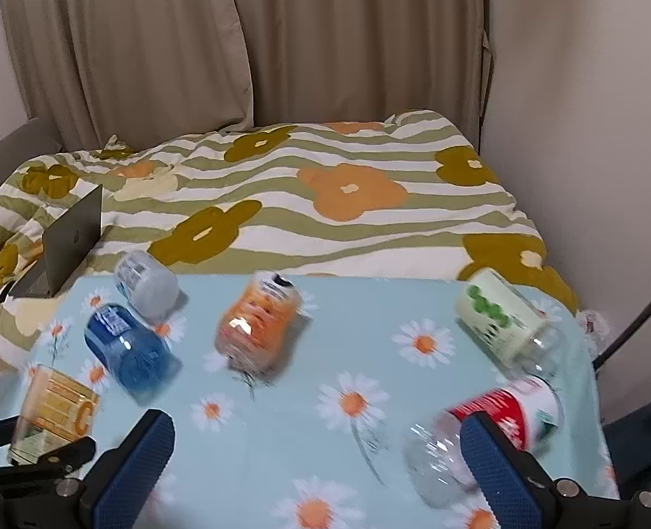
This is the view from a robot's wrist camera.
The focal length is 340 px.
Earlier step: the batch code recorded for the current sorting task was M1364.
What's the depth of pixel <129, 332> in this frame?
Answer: Approx. 28.0 cm.
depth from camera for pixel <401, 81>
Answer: Approx. 137.1 cm.
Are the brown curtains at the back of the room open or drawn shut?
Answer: The brown curtains are drawn shut.
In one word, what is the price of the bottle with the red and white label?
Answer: Unknown
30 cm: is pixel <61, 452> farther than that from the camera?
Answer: No.
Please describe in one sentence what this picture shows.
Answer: Several bottles and small containers lie on a light blue daisy-patterned cloth between dark gripper parts, with a floral-patterned bed and brown curtains behind them.
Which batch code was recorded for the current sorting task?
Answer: Batch code M1364
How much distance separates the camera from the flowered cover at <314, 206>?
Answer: Approx. 84.2 cm.
